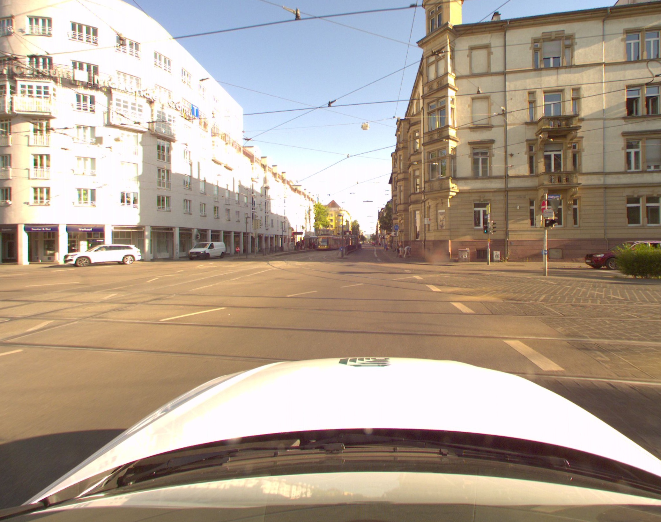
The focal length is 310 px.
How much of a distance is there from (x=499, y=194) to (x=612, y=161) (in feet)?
25.9

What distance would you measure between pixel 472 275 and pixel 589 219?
1426 centimetres

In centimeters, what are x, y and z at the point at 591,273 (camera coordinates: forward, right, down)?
(1476, 1347, 65)

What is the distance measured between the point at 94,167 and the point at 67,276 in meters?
18.6

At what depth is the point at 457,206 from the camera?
22.8 metres

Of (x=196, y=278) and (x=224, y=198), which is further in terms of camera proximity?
(x=224, y=198)

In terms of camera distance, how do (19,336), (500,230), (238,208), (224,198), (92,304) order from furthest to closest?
(238,208) → (224,198) → (500,230) → (92,304) → (19,336)

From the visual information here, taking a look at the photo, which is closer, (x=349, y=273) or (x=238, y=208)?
(x=349, y=273)

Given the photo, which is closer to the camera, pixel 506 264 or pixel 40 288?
pixel 40 288

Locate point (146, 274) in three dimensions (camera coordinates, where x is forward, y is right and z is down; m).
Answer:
(16.50, -9.09, 0.60)

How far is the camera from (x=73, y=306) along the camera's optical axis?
8370 millimetres

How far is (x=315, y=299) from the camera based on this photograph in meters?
8.44

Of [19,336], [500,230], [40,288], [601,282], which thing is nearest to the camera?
[19,336]

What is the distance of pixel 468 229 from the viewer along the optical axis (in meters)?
22.6

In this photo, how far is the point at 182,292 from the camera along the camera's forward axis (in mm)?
10391

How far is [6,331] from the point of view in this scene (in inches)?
242

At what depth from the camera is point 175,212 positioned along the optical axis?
34.3 m

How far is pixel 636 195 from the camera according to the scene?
19574mm

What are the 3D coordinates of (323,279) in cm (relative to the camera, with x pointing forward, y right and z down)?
(1274, -23, 74)

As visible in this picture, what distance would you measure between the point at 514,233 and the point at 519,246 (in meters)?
0.95

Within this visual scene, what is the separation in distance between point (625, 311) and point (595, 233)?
18.9 metres

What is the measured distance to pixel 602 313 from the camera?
6.10 m

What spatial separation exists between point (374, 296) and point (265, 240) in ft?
210
